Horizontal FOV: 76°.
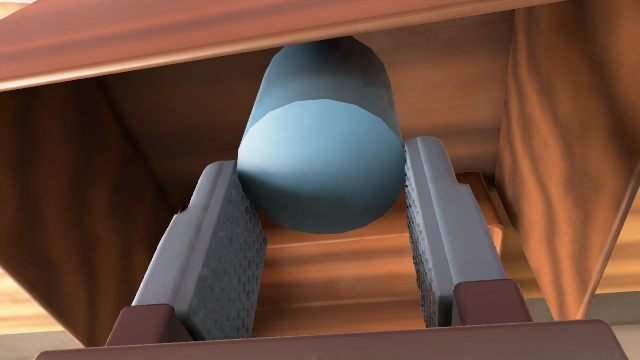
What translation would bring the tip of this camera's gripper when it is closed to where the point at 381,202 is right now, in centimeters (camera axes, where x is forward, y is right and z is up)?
(-0.8, 1.6, -0.2)

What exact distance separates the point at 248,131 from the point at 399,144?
0.04 metres

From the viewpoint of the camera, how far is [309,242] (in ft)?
0.88

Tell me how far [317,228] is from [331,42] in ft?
0.20

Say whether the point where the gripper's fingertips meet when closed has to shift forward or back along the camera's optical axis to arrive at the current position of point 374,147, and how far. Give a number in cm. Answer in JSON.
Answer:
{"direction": "back", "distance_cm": 2.1}

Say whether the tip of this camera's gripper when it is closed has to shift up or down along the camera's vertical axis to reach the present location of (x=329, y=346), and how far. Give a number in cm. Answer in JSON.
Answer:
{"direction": "down", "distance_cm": 2.1}

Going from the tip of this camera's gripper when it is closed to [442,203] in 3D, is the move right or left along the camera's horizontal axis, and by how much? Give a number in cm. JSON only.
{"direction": "right", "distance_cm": 2.5}

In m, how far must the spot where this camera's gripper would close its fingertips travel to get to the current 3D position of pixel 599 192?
0.11

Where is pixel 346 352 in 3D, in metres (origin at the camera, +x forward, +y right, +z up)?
(0.063, 0.004, -0.027)

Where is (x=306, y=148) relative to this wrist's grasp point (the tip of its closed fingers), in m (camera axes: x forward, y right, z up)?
(-0.022, -0.006, 0.014)

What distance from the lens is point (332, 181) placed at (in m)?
0.12

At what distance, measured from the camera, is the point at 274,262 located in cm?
36.4

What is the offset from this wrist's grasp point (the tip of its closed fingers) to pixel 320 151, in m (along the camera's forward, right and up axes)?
(-0.022, -0.003, 0.013)

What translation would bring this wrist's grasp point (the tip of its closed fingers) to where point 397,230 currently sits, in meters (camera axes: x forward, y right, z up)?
(0.131, 0.047, -0.027)

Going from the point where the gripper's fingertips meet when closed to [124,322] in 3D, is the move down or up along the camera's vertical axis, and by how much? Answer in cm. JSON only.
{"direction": "down", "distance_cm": 2.3}

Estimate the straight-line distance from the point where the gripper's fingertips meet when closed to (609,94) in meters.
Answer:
0.11

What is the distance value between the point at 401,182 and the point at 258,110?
1.83 inches

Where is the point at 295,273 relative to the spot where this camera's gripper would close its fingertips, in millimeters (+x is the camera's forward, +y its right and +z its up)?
(242, -25, -80)

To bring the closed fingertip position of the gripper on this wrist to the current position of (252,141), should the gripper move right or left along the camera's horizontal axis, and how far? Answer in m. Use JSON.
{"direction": "left", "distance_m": 0.021}

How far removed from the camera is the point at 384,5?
113 millimetres
